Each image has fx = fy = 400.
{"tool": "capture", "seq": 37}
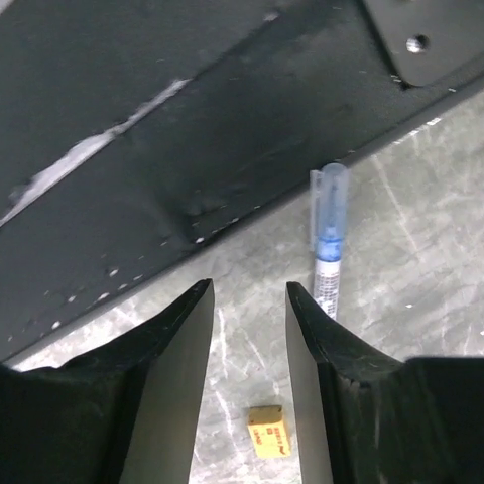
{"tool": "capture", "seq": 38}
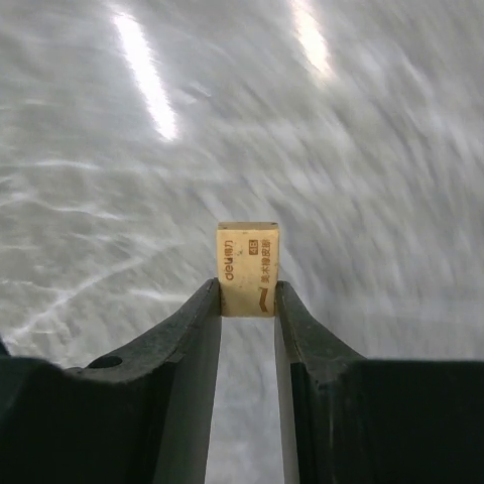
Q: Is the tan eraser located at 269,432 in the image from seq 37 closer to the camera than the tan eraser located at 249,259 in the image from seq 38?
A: No.
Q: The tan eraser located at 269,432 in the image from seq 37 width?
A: 2.2 cm.
